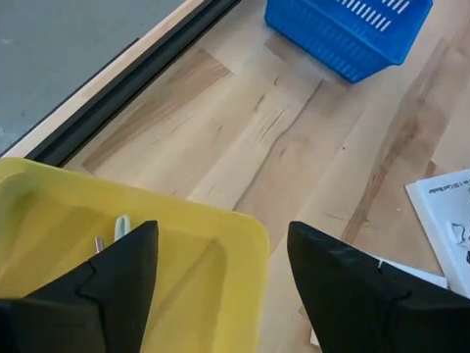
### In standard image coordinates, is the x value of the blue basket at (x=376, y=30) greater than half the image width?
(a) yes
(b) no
a

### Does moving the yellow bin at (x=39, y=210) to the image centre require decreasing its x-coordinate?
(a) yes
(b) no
b

